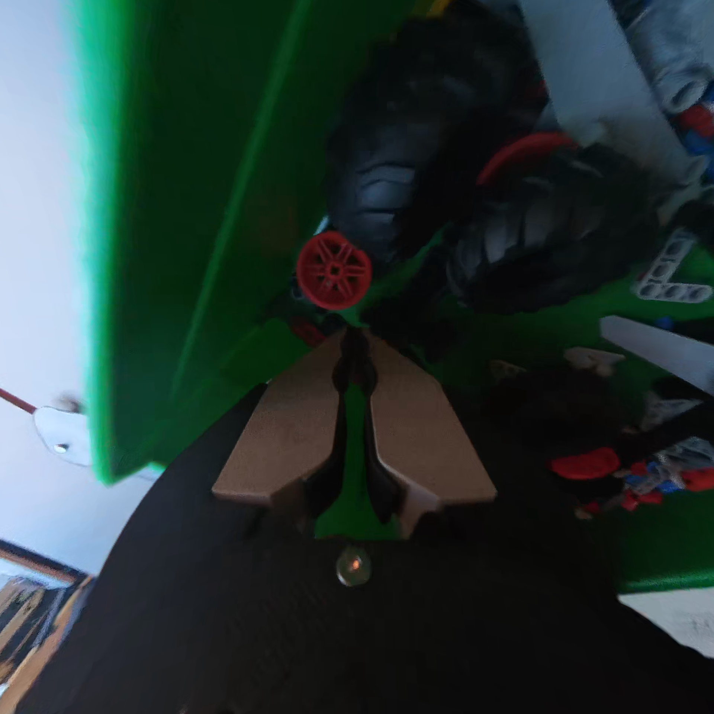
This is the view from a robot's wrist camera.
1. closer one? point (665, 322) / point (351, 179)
point (351, 179)
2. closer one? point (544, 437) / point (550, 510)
point (550, 510)
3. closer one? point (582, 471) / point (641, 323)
point (641, 323)
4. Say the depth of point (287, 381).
approximately 96 mm
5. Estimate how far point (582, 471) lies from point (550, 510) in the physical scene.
approximately 135 mm
